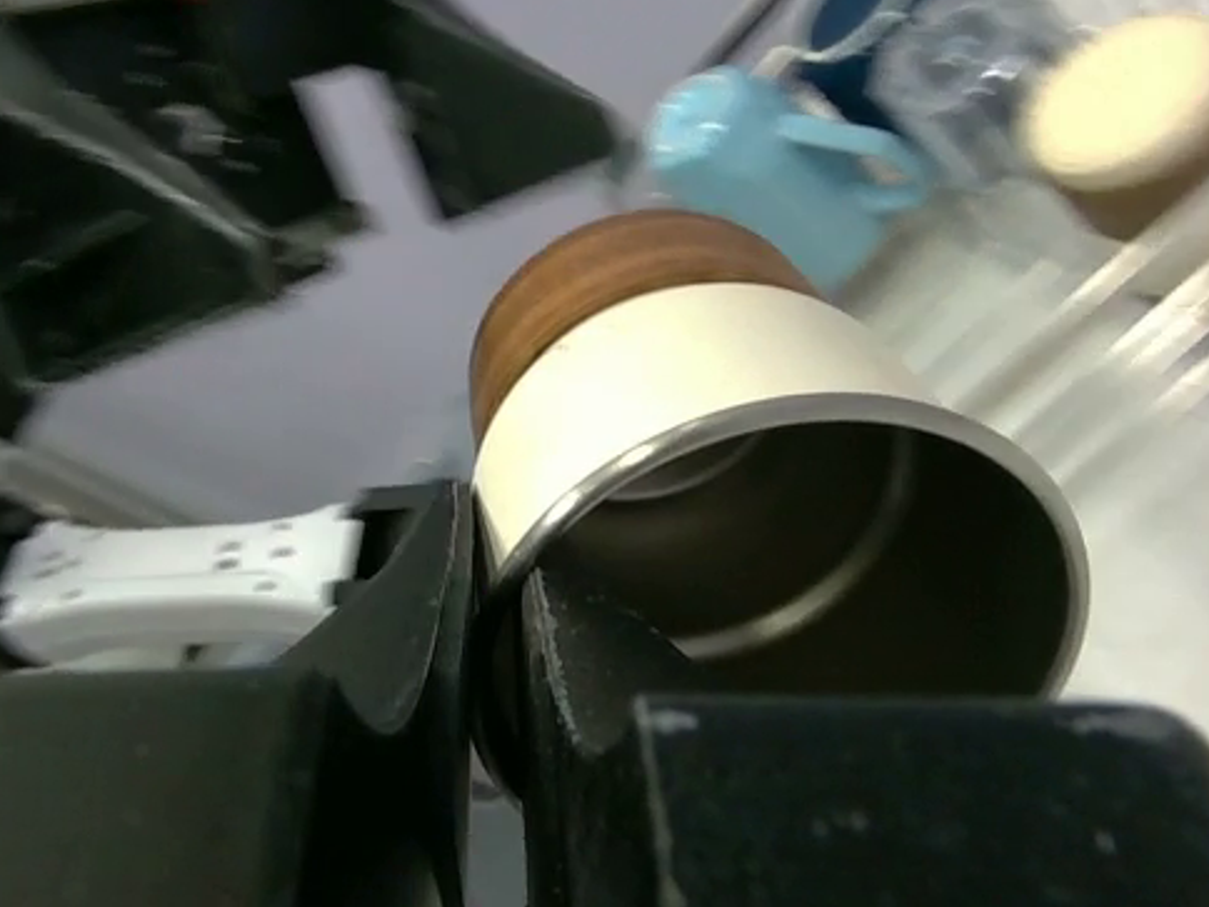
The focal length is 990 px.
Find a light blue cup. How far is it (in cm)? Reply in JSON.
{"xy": [735, 153], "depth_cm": 45.3}
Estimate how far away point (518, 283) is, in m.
0.163
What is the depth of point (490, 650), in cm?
11.1
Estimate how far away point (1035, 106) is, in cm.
33.6
